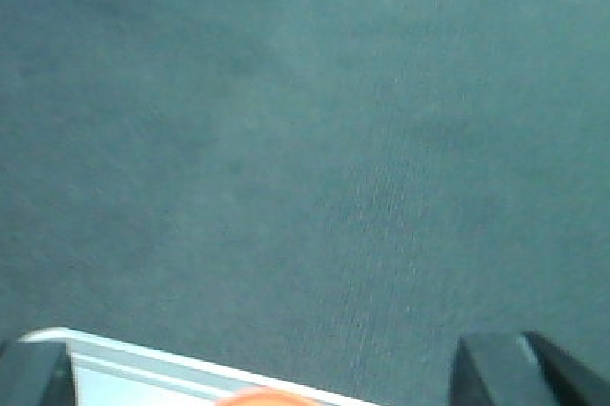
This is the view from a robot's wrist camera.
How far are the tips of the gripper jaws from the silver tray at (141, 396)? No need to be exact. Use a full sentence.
The silver tray at (141, 396) is located 19 cm from the end effector's fingertips.

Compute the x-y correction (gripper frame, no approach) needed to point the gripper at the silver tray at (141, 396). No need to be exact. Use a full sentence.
The alignment correction needed for the silver tray at (141, 396) in gripper coordinates is 4 cm to the left and 11 cm down.

